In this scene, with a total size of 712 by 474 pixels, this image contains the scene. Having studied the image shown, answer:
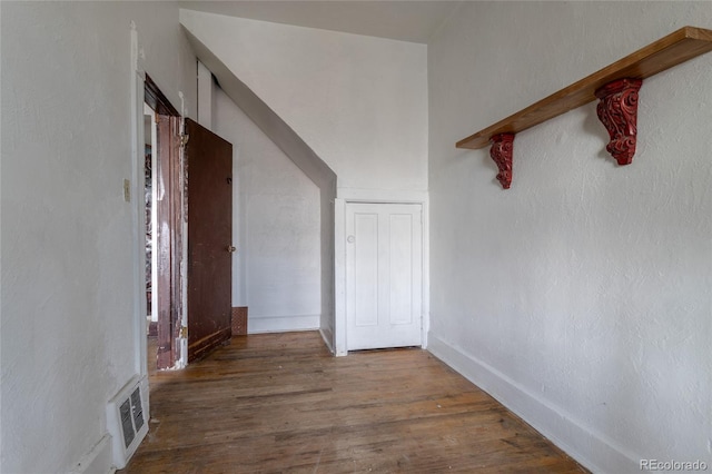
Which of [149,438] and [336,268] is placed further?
[336,268]

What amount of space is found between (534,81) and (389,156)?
56.0 inches

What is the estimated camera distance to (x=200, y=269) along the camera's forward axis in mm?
2871

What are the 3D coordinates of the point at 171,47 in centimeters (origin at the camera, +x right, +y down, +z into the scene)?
(-141, -145, 243)

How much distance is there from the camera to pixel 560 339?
1698mm

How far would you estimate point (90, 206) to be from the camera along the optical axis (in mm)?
1405

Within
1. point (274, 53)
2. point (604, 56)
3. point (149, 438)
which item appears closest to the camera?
point (604, 56)

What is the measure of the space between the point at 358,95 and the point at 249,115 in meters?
1.35

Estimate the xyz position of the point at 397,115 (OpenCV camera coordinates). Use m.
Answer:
(0.41, -1.19, 3.11)

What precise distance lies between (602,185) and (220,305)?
3.16 meters

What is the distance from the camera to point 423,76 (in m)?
3.17

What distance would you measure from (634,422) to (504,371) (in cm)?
80

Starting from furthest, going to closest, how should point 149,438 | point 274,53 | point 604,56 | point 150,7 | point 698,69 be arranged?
point 274,53 > point 150,7 > point 149,438 > point 604,56 > point 698,69

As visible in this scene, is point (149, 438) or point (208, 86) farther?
point (208, 86)

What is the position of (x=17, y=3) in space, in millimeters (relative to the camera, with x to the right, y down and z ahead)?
(-1104, -759, 1033)

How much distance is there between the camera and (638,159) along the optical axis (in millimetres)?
1327

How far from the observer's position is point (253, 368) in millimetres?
2689

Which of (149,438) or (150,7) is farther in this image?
(150,7)

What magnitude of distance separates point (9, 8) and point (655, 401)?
2691 millimetres

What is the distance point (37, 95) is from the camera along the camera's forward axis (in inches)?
43.8

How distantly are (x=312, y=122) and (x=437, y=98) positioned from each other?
3.94 ft

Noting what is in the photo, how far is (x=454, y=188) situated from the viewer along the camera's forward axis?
2.71 metres

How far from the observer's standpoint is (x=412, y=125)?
10.3ft
